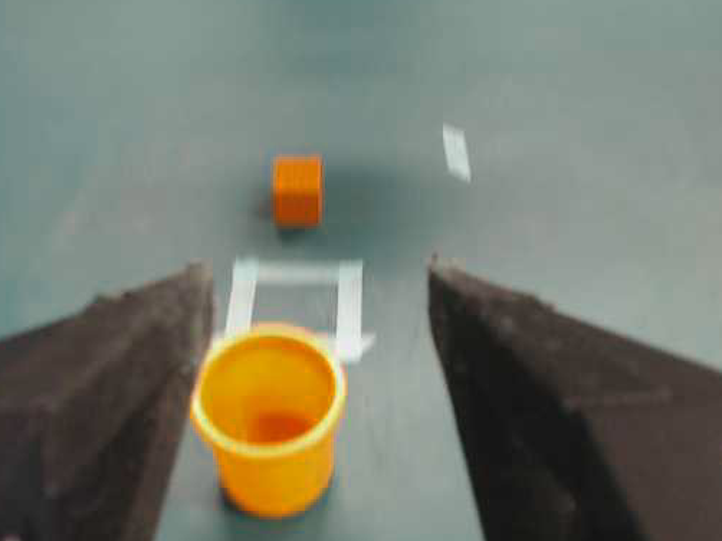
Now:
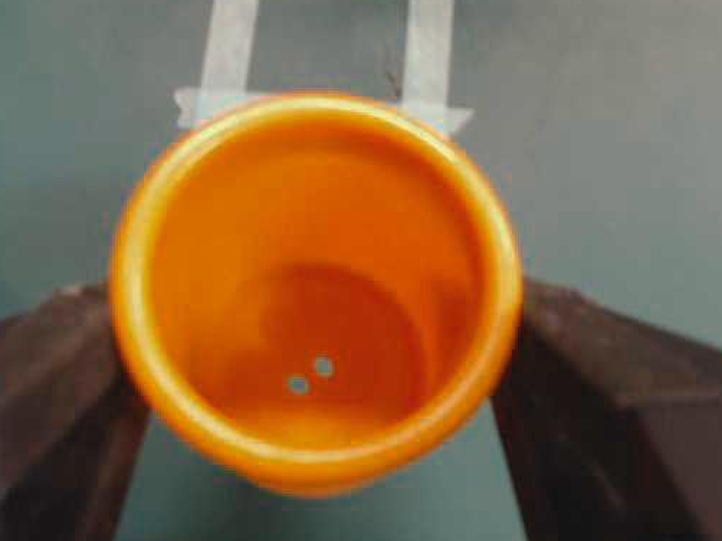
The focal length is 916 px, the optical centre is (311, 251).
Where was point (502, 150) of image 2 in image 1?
[391, 358]
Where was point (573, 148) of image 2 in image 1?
[429, 355]
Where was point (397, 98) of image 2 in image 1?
[332, 334]
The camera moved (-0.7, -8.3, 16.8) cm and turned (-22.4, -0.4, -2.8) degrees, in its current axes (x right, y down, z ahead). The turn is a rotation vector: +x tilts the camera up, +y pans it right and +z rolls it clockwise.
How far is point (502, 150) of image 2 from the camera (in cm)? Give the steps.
In image 1: (391, 358)
Lens distortion: small
Corrected for the turn = (391, 358) rotated by (22.4, 0.4, 2.8) degrees = (404, -3)
Parallax in y = -3 − 150 = -153 px
Pixels from centre = -3 − 251 = -254 px
Depth = (focal length × move down − pixels from centre × move ahead) ÷ parallax = (916 × (-8.3) − (-254) × 16.8) ÷ (-153) = (-7602.8 − (-4267.2)) ÷ (-153) = -3335.6 ÷ (-153) = 21.8 cm
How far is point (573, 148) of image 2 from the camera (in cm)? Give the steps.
In image 1: (429, 355)
Lens distortion: small
Corrected for the turn = (429, 355) rotated by (22.4, 0.4, 2.8) degrees = (443, -4)
Parallax in y = -4 − 148 = -152 px
Pixels from centre = -4 − 251 = -255 px
Depth = (focal length × move down − pixels from centre × move ahead) ÷ parallax = (916 × (-8.3) − (-255) × 16.8) ÷ (-152) = (-7602.8 − (-4284)) ÷ (-152) = -3318.8 ÷ (-152) = 21.8 cm
